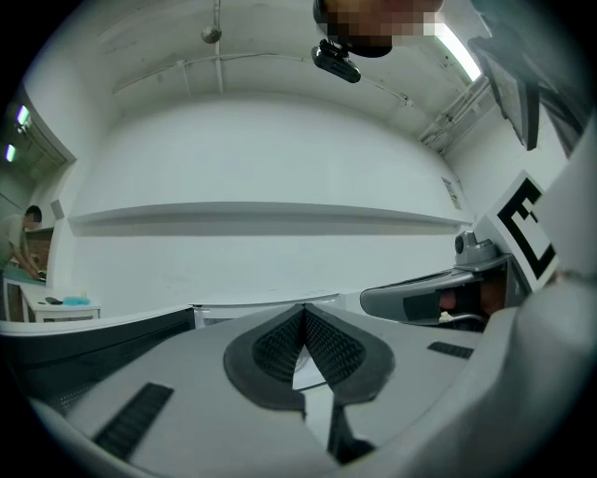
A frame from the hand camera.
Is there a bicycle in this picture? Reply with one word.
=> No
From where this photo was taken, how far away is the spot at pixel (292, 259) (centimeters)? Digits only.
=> 84.4
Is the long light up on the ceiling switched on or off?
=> Switched on
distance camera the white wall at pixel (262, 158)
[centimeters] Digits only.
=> 81.7
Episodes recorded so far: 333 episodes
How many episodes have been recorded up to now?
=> 333 episodes
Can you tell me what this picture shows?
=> A fisheye view looks past a grey gripper with dark textured fingers into a white-walled room, with a black-and-white marker on the right and a person at the far left.
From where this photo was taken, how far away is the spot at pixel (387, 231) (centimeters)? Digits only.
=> 107.0
